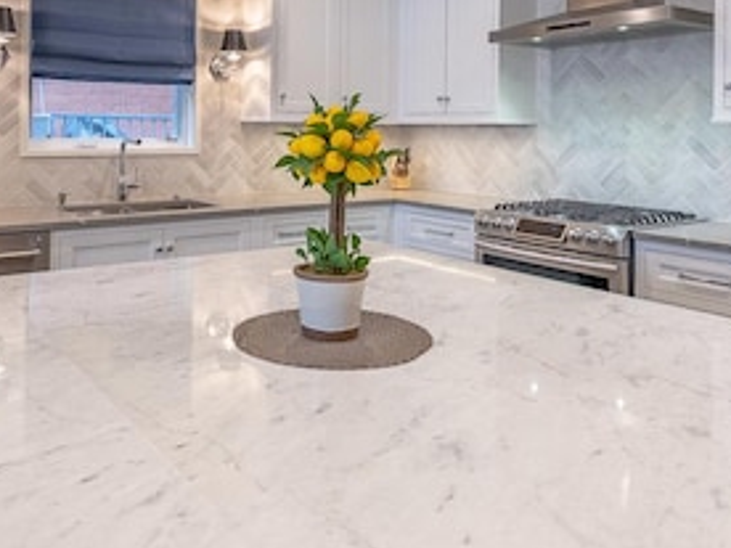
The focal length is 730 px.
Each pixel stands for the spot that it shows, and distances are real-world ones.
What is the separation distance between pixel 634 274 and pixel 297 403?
7.40 ft

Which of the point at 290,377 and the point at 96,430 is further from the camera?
the point at 290,377

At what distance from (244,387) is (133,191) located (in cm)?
296

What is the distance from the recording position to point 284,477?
85cm

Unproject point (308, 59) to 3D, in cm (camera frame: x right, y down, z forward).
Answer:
(-33, -124, 400)

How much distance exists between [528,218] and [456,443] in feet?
8.06

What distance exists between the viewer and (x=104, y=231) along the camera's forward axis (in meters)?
3.09

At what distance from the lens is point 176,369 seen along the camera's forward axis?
120 centimetres

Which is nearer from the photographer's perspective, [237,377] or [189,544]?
[189,544]

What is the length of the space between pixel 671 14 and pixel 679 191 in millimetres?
940

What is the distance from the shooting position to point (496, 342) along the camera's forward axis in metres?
1.41

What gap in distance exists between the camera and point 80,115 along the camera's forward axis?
12.0 ft

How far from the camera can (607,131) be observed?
378 cm

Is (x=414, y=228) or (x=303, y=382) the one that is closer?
(x=303, y=382)

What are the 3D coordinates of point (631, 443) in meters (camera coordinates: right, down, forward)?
(0.33, 0.20, 0.99)

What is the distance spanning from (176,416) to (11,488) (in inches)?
9.9

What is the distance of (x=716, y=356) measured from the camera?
136 cm

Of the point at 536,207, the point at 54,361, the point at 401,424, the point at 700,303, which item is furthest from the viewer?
the point at 536,207

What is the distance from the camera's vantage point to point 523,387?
1185mm

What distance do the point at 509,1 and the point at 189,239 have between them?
2114 millimetres

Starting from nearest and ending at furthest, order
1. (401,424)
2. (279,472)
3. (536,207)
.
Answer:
(279,472)
(401,424)
(536,207)

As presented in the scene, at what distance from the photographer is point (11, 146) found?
11.2 feet

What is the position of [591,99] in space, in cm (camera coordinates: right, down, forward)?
(118, -94, 383)
